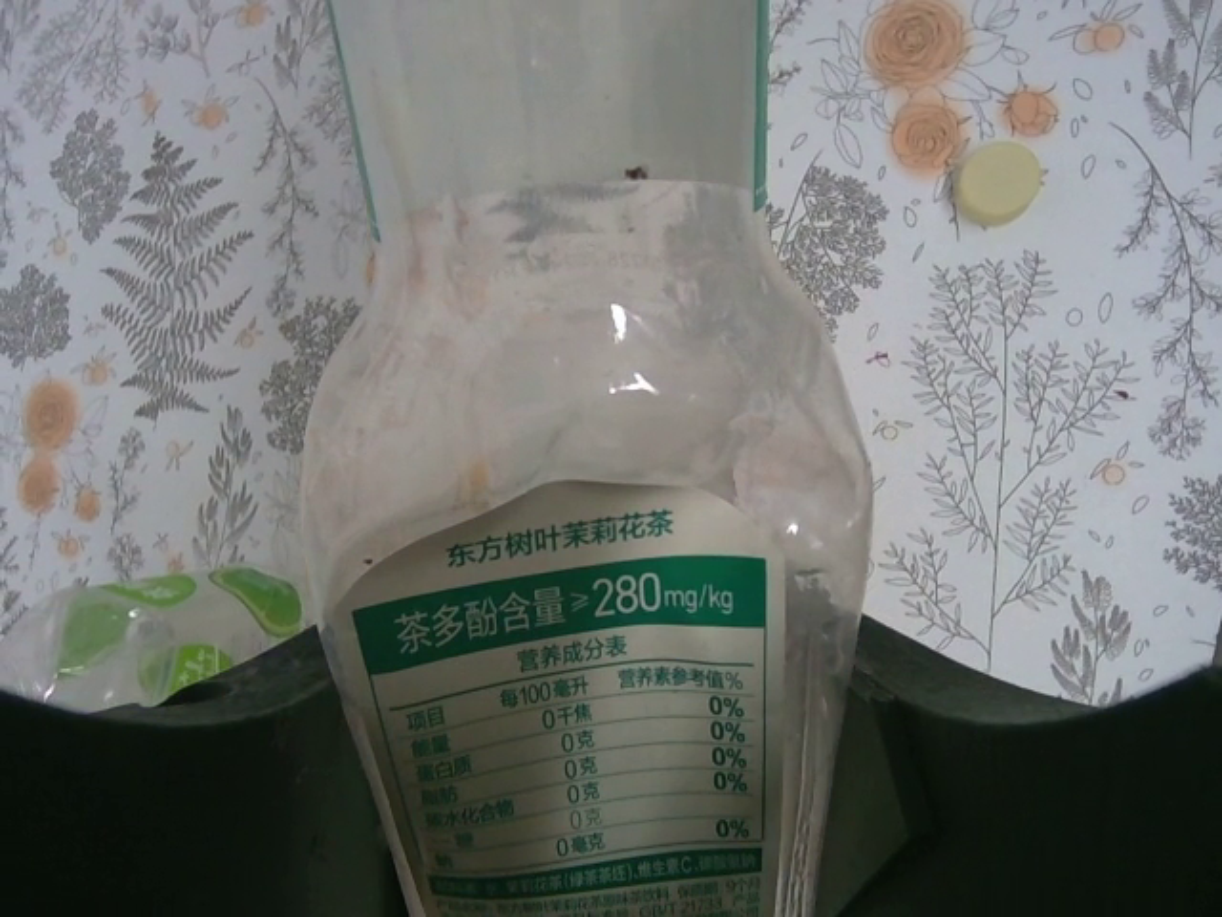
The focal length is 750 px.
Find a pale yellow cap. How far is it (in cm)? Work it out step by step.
Pixel: (999, 180)
Opposite edges: (966, 215), (1029, 151)
Apparent size = √((1029 − 966)² + (215 − 151)²) = 90 px
Real size ≈ 3.3 cm
Depth = focal length × real size / apparent size = 750 × 3.3 / 90 = 27.5 cm
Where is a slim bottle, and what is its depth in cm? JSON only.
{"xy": [503, 625], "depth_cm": 7.4}
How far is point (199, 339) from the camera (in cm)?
39.9
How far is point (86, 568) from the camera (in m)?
0.415
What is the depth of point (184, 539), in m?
0.398
